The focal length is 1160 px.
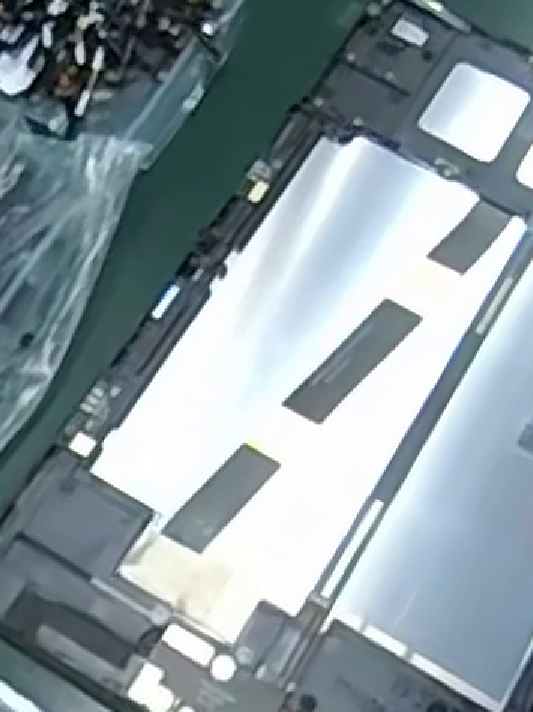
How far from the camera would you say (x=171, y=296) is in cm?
35.5

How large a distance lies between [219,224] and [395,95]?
0.246 ft

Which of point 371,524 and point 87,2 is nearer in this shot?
point 371,524

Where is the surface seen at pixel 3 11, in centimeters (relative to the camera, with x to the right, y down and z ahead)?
(-9.4, -12.4, 41.9)

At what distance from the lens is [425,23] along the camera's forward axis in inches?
15.31

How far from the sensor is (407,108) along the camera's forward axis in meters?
0.378

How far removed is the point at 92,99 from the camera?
1.334 feet

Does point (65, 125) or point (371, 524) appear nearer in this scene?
point (371, 524)

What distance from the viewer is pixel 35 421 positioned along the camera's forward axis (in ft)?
1.169

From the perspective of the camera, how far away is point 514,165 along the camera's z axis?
1.219ft

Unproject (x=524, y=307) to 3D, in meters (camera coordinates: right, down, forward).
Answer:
(0.080, -0.015, 0.352)

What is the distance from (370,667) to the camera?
0.314 m

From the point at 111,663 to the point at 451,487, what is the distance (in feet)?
0.337

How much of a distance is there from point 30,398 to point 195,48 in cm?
13.8

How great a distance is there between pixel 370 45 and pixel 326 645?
0.194m

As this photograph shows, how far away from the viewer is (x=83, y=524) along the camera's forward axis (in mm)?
330

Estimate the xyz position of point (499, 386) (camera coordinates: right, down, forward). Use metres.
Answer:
(0.069, 0.009, 0.342)

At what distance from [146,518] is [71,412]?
3.9cm

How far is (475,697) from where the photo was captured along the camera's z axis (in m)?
0.312

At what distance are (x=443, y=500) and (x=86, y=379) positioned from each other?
110 mm
